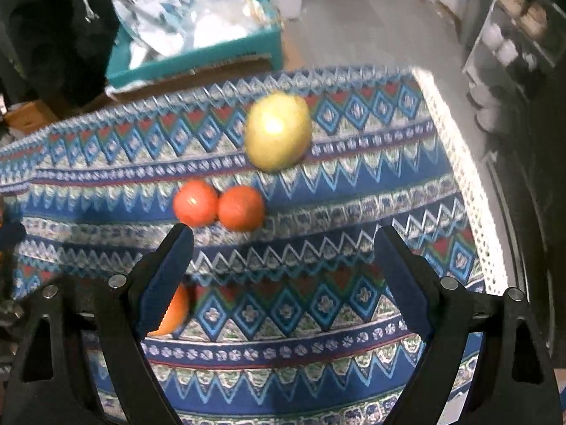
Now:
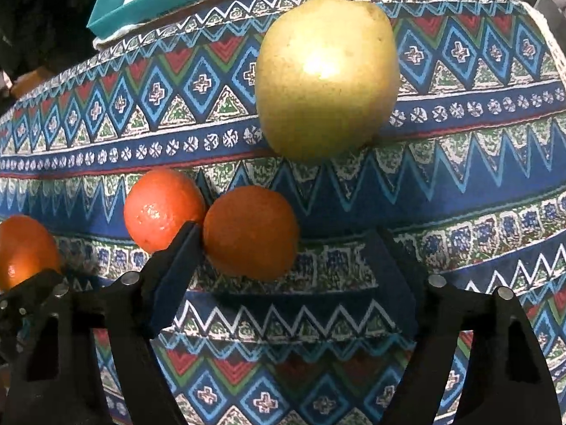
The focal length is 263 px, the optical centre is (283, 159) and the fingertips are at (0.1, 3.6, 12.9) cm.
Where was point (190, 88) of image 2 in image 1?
[202, 133]
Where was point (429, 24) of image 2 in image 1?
[339, 96]
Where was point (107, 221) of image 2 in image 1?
[146, 211]
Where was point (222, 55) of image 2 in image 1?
[222, 116]
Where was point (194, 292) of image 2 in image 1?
[206, 246]
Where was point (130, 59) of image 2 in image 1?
[163, 113]
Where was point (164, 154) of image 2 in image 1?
[187, 171]
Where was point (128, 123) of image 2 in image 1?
[160, 152]
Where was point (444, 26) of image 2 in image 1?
[348, 96]
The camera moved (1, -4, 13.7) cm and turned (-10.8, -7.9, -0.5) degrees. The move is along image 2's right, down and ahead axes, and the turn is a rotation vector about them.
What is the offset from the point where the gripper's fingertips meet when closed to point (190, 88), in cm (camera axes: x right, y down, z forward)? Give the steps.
Same point in image 1: (202, 133)
Lens distortion: small
With the camera's turn undone = (202, 133) rotated by (10.8, 7.9, 0.5) degrees = (239, 82)
Shift in x = 239 - 190 = 49 px
Pixels from centre = 239 - 283 = -44 px
Depth = (focal length * move right - pixels from centre * move ahead) / shift = (263 * 1 - (-44) * 13.7) / 49 = (263 - (-602.8)) / 49 = 865.8 / 49 = 17.7 cm
Right of the camera: about -6.8 cm
Down from the camera: about -5.2 cm
From the fingertips = (right, down, depth) - fingertips = (-6.8, -5.2, 17.7) - (0.1, 3.6, 12.9) = (-6.9, -8.8, 4.8) cm
Between the fingers? no
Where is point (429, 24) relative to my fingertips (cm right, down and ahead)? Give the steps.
Same point in image 1: (339, 96)
Lens distortion: too large to triangulate
Depth: about 14.4 cm
Right of the camera: about 10.2 cm
Down from the camera: about -9.4 cm
From the fingertips = (right, down, depth) - fingertips = (10.2, -9.4, 14.4) - (0.1, 3.6, 12.9) = (10.1, -13.0, 1.5) cm
Between the fingers? no
